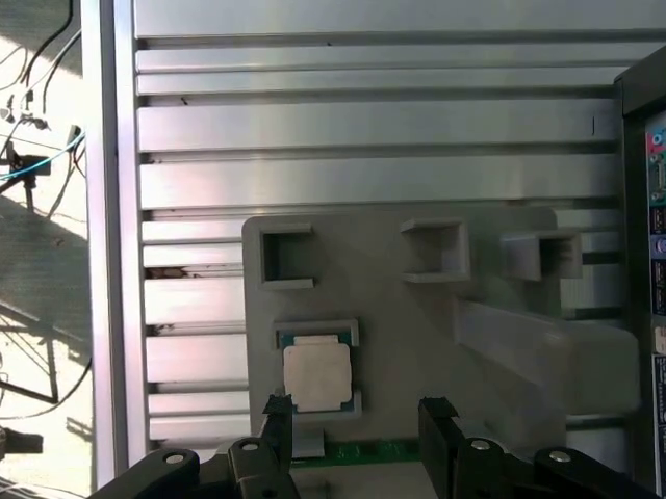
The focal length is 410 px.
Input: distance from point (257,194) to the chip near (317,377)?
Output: Estimated: 12.9 cm.
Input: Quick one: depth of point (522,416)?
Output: About 28.4 cm.
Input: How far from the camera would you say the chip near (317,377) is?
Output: I'd say 26.3 cm.
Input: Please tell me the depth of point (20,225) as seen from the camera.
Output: Roughly 108.4 cm.
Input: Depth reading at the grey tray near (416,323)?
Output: 28.0 cm or so.
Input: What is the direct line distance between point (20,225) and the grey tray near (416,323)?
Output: Around 120.5 cm, point to point.
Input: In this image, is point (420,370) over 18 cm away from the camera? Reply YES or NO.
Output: YES
